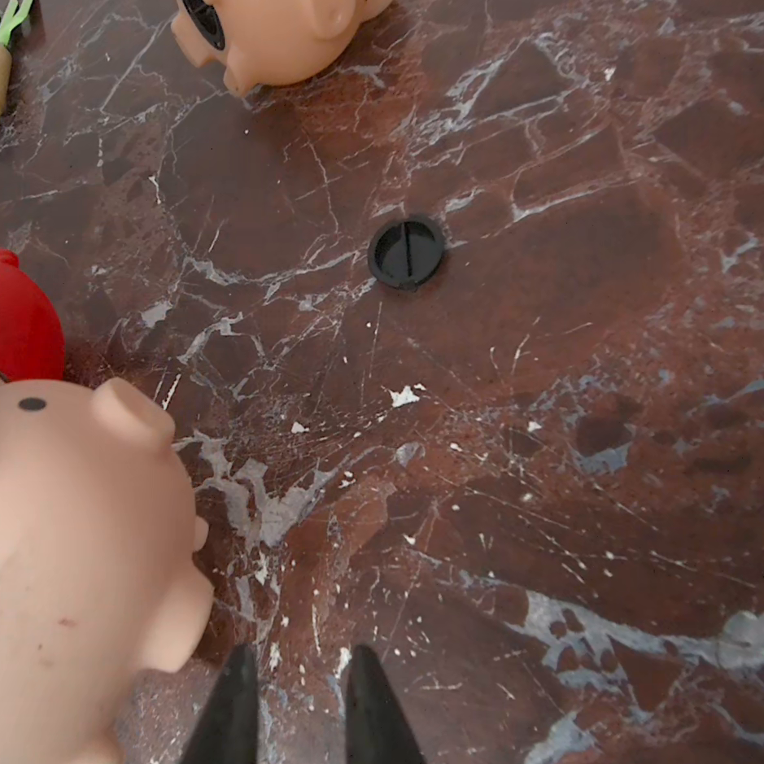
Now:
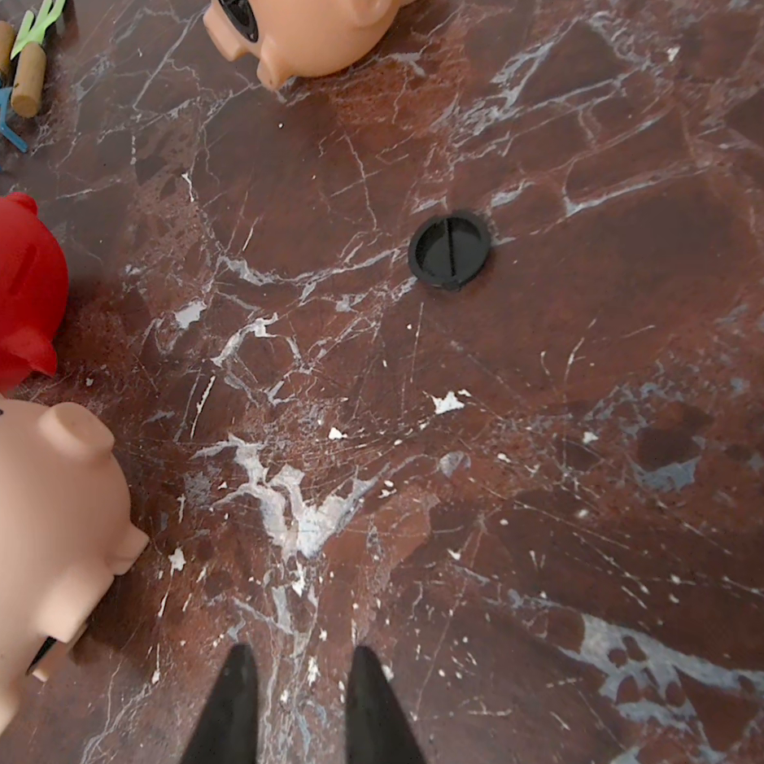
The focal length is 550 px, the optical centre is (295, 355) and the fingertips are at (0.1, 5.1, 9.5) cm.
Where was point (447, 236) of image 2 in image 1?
[405, 239]
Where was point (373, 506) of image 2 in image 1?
[333, 496]
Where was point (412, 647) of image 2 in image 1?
[370, 629]
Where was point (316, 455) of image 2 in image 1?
[279, 448]
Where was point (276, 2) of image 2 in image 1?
[242, 12]
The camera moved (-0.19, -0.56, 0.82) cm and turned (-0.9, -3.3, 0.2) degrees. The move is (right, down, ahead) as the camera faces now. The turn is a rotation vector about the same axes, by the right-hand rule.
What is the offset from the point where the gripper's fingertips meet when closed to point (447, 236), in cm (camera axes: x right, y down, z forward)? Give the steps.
Same point in image 1: (405, 239)
Lens distortion: small, but non-square pixels can throw off triangulation
Depth by eye ≈ 24.4 cm
Right of the camera ≈ 6.8 cm
Down from the camera ≈ -5.0 cm
From the fingertips = (right, down, depth) - fingertips = (6.8, -5.0, 24.4) - (0.1, 5.1, 9.5) = (6.7, -10.1, 14.9) cm
Between the fingers? no
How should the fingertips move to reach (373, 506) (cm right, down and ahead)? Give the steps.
Same point in image 1: (333, 496)
Lens distortion: small
Corrected for the turn = (333, 496) rotated by (0.9, 3.3, -0.2) degrees = (365, 487)
Parallax in y = 487 - 506 = -19 px
Pixels from centre = 487 - 355 = 132 px
Depth = (focal length × move down - pixels from centre × move ahead) / parallax = (550 × (-0.56) - 132 × 0.82) / (-19) = (-308 - 108.24) / (-19) = -416.24 / (-19) = 21.9 cm
Right of the camera ≈ 3.1 cm
Down from the camera ≈ 5.6 cm
From the fingertips = (right, down, depth) - fingertips = (3.1, 5.6, 21.9) - (0.1, 5.1, 9.5) = (3.0, 0.5, 12.4) cm
Between the fingers? no
